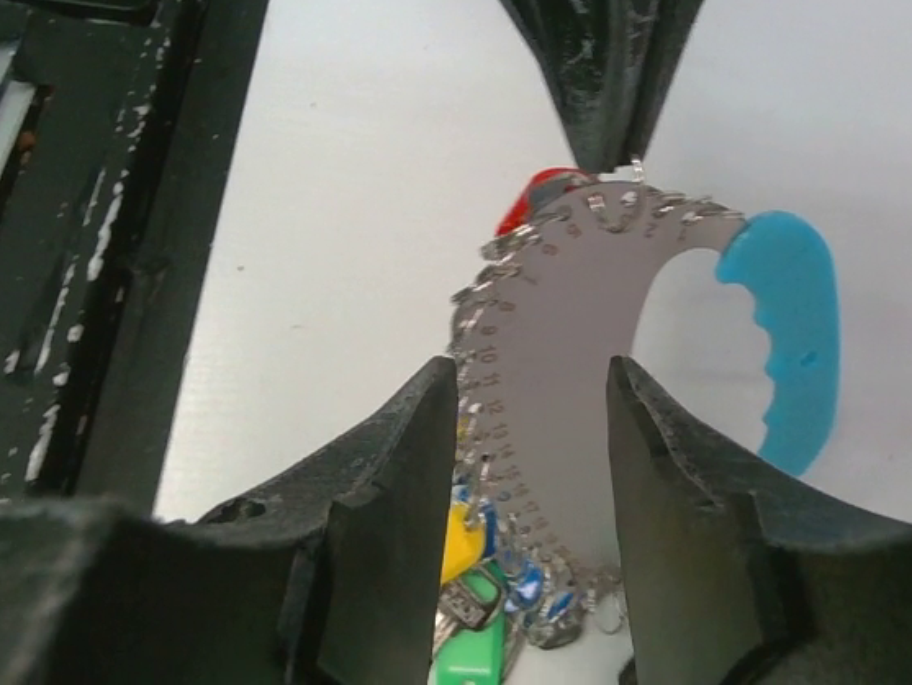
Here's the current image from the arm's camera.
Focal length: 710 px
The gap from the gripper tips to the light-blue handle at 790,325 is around 9.9 centimeters.
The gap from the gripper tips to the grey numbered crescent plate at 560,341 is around 4.3 centimeters.
